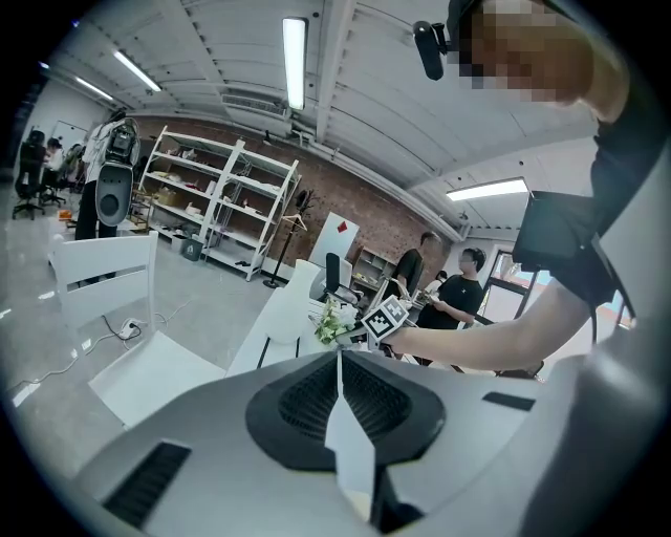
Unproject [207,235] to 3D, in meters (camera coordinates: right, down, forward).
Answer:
(-2.069, -0.558, 2.067)

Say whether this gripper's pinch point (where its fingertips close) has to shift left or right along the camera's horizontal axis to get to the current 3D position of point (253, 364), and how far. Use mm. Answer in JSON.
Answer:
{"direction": "left", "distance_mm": 173}

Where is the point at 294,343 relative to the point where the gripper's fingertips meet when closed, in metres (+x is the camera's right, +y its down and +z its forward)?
(-0.121, 0.138, 0.275)

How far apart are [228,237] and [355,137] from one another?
9.615 feet

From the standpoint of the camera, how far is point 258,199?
8.540ft

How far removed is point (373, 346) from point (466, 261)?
4.405ft

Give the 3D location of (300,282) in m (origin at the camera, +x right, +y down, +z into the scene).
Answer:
(-0.083, 0.027, 0.349)

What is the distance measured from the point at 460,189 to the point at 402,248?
67.69 inches

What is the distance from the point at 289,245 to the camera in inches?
115.39

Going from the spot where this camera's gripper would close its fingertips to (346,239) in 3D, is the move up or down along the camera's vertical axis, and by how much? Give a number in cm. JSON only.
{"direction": "up", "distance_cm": 54.3}

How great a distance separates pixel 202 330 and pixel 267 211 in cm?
230.1

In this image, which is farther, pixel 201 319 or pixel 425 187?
pixel 425 187

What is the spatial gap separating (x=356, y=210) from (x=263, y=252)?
6.439 feet

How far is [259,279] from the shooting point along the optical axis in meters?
2.60

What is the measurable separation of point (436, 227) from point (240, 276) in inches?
162.40

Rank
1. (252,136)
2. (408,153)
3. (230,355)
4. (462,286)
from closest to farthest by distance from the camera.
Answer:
(230,355) → (462,286) → (408,153) → (252,136)

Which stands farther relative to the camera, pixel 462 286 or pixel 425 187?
pixel 425 187

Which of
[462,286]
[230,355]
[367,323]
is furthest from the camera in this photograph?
[462,286]

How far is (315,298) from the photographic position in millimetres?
2582

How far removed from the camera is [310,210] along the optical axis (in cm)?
286.2

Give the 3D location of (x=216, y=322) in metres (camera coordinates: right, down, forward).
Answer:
(-1.118, 0.483, 1.217)

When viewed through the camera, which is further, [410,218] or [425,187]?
[410,218]

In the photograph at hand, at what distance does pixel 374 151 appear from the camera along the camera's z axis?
7.731 feet

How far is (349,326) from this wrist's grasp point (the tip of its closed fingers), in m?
0.36

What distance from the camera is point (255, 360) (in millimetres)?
274

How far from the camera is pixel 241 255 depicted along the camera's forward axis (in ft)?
8.77

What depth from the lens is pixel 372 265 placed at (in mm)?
3175
